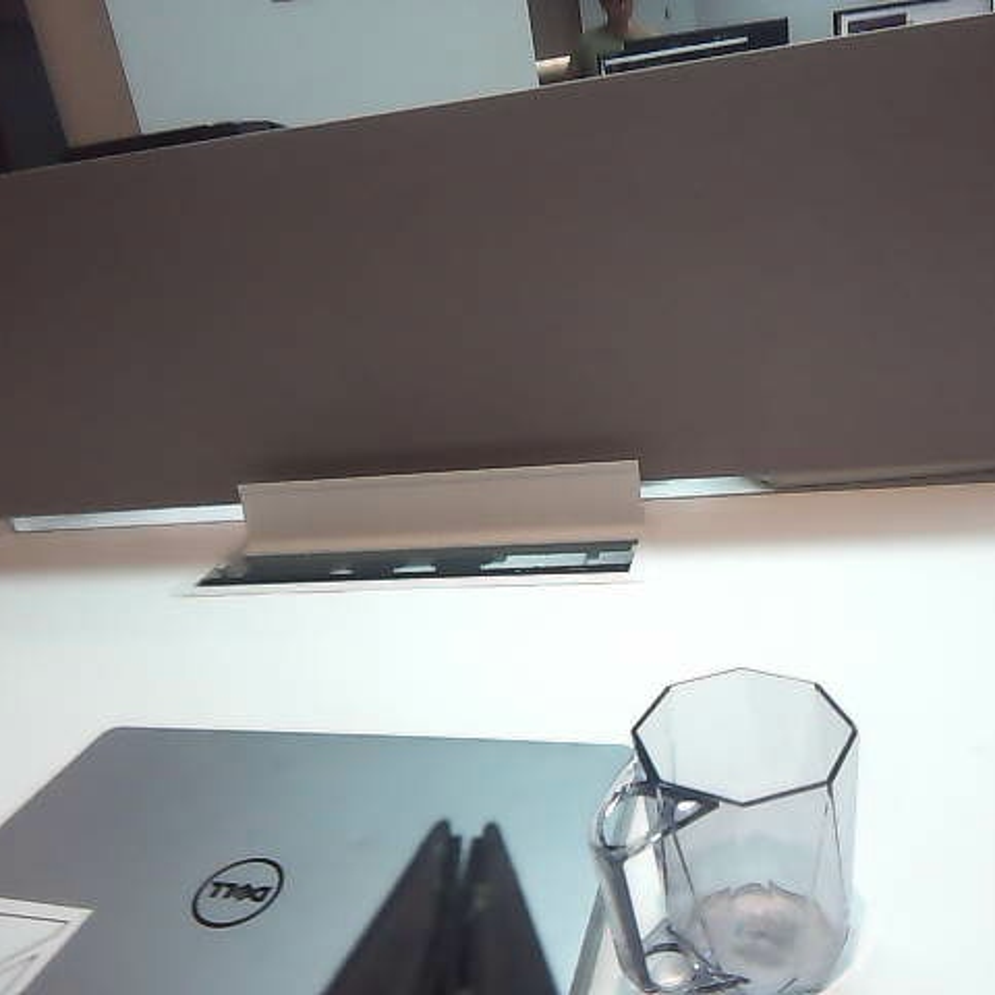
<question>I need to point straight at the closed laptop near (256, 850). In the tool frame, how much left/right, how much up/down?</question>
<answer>You'd move 5.4 inches left and 11.5 inches down.</answer>
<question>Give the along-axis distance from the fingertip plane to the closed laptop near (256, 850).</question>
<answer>That'd be 8.9 inches.</answer>
